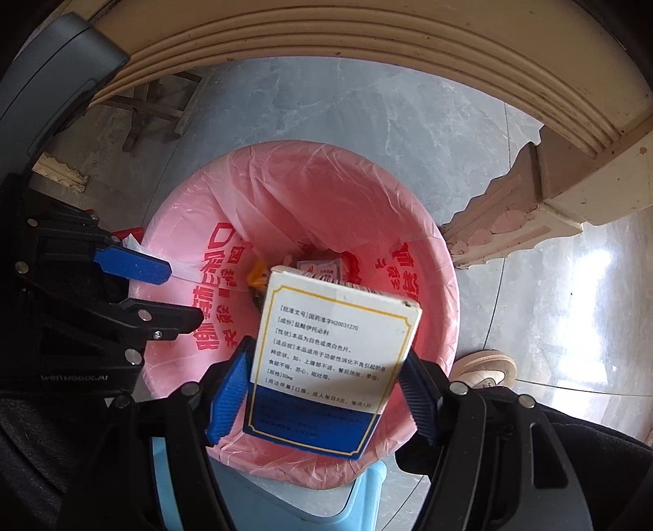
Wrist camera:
Judging from the image, how far is the medicine box at column 331, row 360 from the spot at pixel column 489, row 203? No need to be exact.
Answer: 24 cm
Depth order question: does the medicine box at column 331, row 360 come after the spot at pixel column 384, row 188 going away from the camera?
Answer: no
the depth at the spot at pixel column 308, row 232? No need to be exact.
Answer: 30 cm
